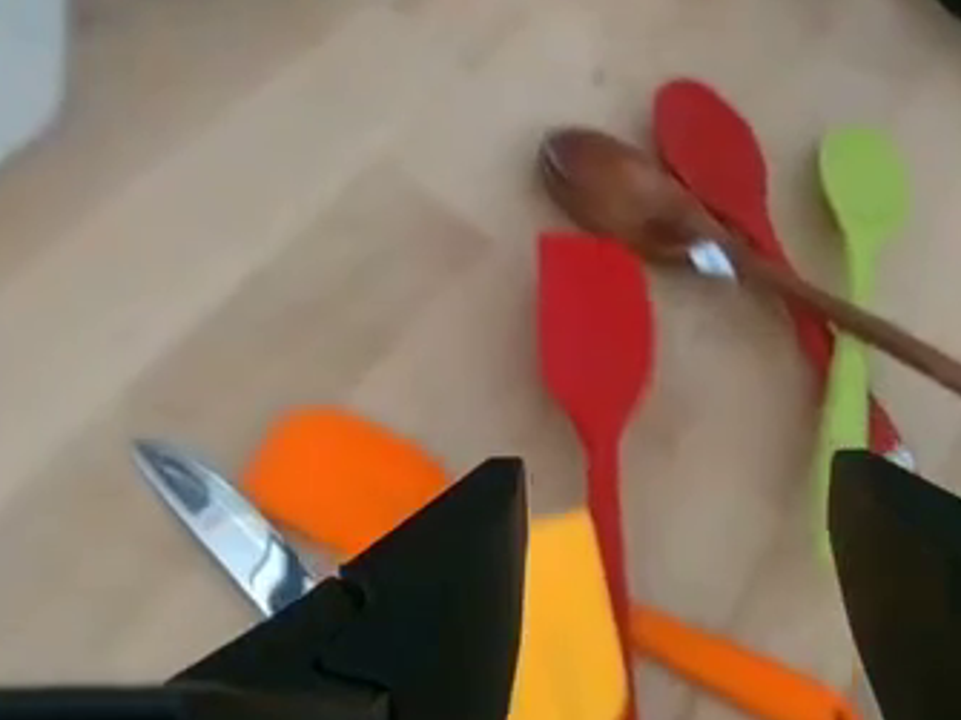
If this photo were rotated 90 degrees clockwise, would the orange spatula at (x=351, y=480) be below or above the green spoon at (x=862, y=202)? Above.
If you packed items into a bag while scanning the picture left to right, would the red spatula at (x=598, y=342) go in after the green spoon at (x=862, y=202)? No.
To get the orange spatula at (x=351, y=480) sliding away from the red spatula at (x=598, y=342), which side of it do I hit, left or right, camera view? Right.
